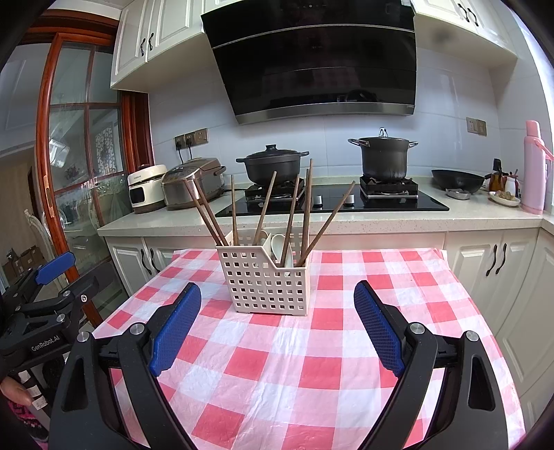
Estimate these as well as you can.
closer one (the point at (371, 147), the point at (441, 135)) = the point at (371, 147)
farther of the point at (285, 185) and the point at (149, 209) = the point at (149, 209)
the point at (123, 162) camera depth = 1.163 m
the point at (192, 66) z-depth = 0.921 m
range to the point at (280, 124) = 1.053 m
measured distance the point at (441, 135) to the point at (192, 66) = 1.493 m
distance the point at (280, 124) to the point at (285, 185) = 0.454 m
